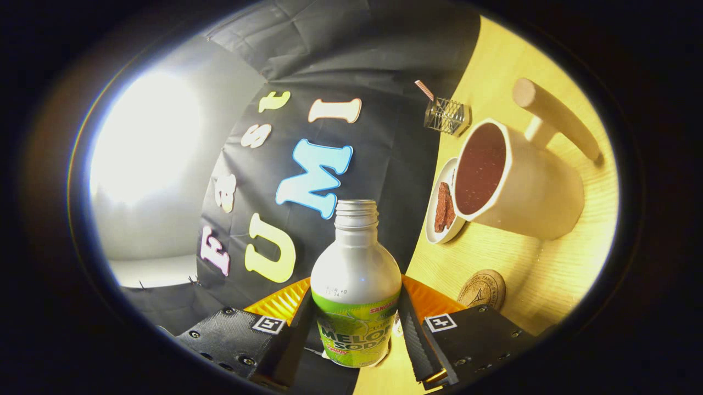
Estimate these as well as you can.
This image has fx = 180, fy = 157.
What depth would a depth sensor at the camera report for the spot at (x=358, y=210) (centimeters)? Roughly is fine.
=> 11
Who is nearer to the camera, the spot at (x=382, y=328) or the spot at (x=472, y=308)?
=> spot at (x=472, y=308)
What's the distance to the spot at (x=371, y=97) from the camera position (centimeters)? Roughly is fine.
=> 72
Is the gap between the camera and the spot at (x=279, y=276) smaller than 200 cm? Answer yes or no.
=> Yes
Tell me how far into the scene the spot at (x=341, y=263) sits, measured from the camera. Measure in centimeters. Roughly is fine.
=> 10
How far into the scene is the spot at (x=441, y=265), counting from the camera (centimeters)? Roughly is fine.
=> 32
